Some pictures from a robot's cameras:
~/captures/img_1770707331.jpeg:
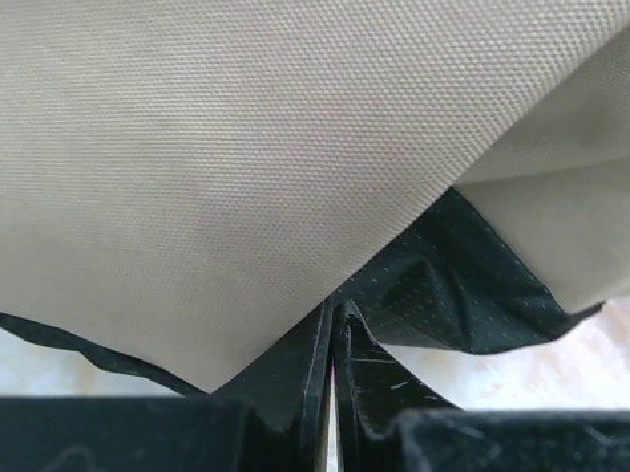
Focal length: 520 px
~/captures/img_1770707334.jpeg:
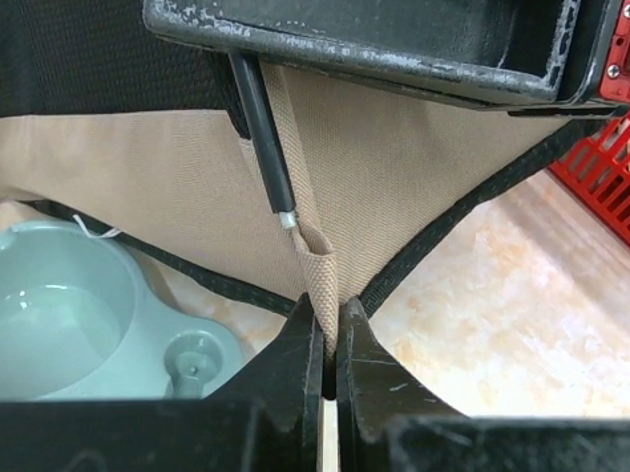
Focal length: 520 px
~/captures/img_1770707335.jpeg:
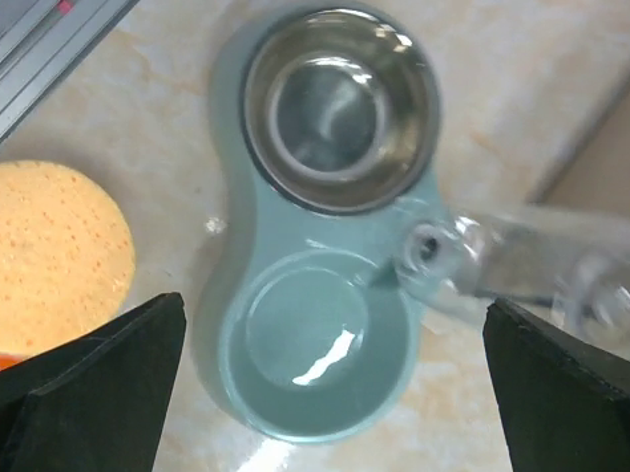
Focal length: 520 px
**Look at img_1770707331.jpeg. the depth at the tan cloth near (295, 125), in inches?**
4.6

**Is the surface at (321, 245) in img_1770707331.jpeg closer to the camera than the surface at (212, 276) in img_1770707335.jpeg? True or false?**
True.

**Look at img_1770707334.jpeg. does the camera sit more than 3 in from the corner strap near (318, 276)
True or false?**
True.

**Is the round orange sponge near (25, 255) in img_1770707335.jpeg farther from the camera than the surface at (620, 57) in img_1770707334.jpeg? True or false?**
True.

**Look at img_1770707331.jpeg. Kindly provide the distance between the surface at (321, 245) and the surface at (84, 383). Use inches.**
11.7

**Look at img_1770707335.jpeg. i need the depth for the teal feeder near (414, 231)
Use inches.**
13.4

